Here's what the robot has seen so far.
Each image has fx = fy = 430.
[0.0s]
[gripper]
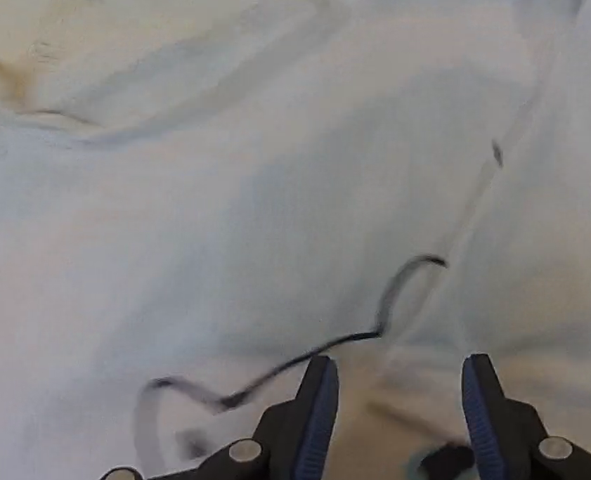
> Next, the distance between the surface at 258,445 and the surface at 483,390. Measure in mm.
53 millimeters
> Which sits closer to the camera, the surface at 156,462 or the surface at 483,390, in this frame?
the surface at 483,390
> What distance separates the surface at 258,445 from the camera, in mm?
80 millimeters
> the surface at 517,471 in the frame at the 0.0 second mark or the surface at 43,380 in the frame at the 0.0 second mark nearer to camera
the surface at 517,471 in the frame at the 0.0 second mark
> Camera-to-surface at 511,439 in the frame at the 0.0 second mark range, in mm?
73 millimeters
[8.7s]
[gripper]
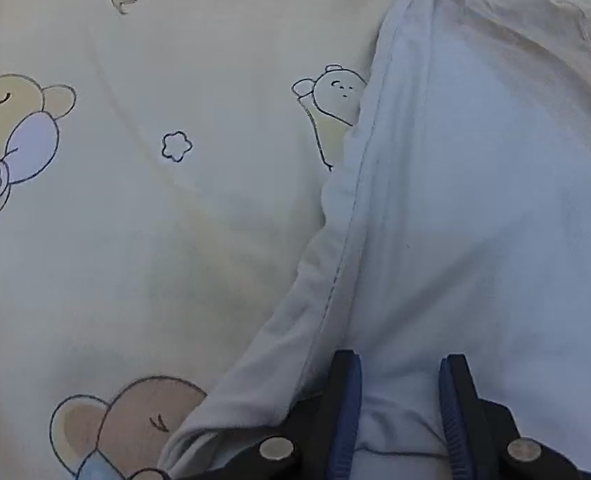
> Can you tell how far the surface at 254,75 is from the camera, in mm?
133 millimeters
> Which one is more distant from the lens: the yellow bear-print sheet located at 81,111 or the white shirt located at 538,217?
the white shirt
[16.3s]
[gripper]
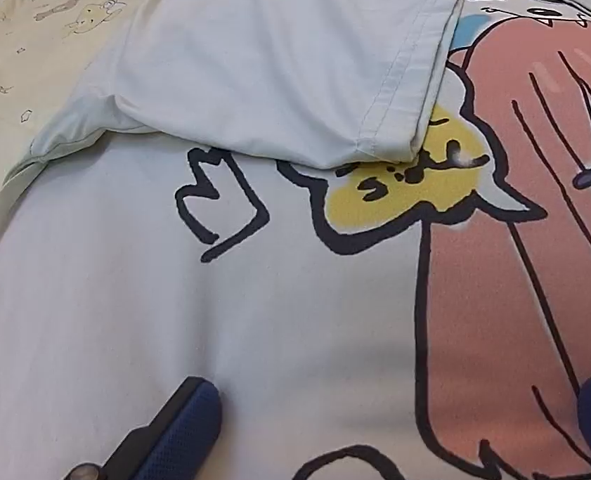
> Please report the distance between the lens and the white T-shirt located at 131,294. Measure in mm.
135 millimeters
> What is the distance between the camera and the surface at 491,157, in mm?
128 millimeters
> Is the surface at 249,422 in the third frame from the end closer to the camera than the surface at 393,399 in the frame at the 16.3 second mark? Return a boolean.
false
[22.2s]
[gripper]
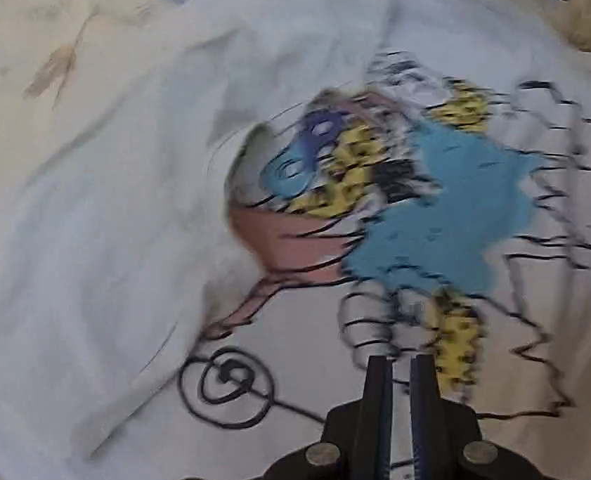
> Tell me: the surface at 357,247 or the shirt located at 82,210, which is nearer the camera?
the surface at 357,247
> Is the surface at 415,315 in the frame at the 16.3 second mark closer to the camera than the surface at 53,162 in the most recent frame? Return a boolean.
true
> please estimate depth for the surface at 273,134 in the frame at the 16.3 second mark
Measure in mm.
151 millimeters
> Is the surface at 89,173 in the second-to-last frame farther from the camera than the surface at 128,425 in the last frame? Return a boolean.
false
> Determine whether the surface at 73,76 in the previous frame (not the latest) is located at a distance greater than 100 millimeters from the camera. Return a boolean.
true
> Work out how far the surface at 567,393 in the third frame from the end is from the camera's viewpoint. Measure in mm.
108 millimeters
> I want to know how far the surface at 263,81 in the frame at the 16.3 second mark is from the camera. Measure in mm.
171 millimeters
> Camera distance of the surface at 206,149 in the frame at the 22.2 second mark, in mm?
296 millimeters
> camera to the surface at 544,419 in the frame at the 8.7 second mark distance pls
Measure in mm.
105 millimeters
